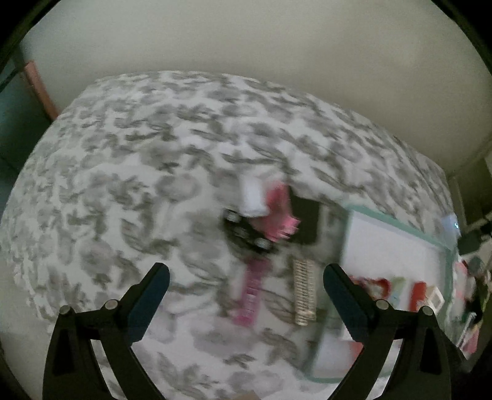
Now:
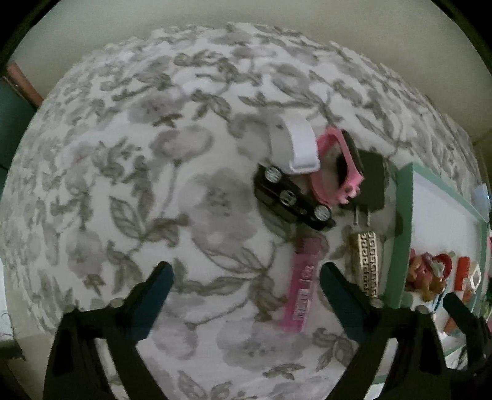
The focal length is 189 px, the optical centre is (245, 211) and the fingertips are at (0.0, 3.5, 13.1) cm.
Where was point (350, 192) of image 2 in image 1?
[286, 231]
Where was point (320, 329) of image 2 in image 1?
[266, 328]
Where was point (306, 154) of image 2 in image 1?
[255, 203]
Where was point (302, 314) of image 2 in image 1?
[250, 313]
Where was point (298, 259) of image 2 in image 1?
[249, 274]
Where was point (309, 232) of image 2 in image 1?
[258, 256]
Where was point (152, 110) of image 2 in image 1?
[157, 156]
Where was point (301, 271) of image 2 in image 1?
[250, 282]
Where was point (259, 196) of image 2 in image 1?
[224, 229]
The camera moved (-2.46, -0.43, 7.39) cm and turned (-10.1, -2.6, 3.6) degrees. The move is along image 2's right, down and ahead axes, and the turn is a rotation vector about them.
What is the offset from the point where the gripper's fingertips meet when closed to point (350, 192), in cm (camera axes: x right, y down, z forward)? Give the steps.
Same point in image 1: (286, 231)
Lens distortion: too large to triangulate
Estimated depth: about 12.2 cm
Right of the camera: about 7.6 cm
Down from the camera: about -1.4 cm
Offset = (right, down, depth) - fingertips = (7.6, -1.4, 12.2) - (0.0, 3.5, 13.1) = (7.6, -4.9, -0.9) cm
Between the fingers? no
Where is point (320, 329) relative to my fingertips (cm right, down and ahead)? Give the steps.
Same point in image 1: (266, 328)
Lens distortion: too large to triangulate
Estimated depth: about 13.3 cm
Right of the camera: about 6.6 cm
Down from the camera: about 10.3 cm
Offset = (right, down, depth) - fingertips = (6.6, 10.3, 13.3) - (0.0, 3.5, 13.1) = (6.6, 6.8, 0.2) cm
Between the fingers? no
